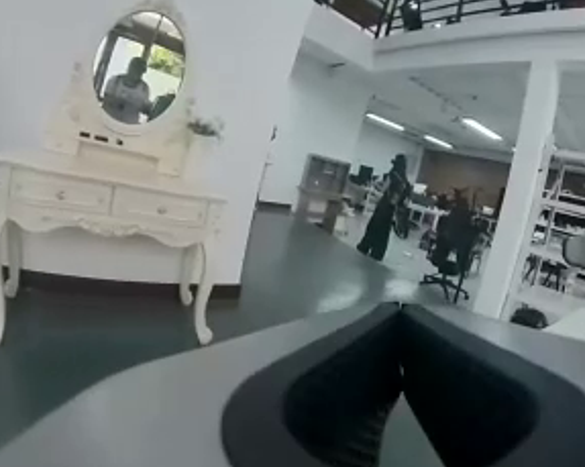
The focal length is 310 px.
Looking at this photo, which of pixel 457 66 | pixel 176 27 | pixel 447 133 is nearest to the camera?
pixel 176 27

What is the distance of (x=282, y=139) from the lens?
14.915 ft

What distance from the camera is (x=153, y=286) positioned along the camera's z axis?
1899mm

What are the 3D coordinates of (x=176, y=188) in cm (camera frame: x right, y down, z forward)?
(-50.5, -17.8, 137.8)

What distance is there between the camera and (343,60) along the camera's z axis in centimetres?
357.6

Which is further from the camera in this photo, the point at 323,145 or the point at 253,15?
the point at 323,145

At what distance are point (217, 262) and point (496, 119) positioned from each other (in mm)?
4353

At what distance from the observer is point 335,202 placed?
17.051ft

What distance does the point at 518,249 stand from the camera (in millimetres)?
2049

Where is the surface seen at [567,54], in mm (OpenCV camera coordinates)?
(2170, -1401, 1538)

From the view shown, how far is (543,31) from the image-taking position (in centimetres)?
166.2

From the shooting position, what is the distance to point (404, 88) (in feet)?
14.035

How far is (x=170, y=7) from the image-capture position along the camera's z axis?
129.4cm

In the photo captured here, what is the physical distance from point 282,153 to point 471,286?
321.6cm

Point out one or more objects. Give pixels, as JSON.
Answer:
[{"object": "dressing table", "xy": [98, 209]}]

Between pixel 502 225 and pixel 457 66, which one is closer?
pixel 502 225

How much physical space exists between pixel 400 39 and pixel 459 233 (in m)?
2.530

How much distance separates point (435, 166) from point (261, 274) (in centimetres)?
362.2
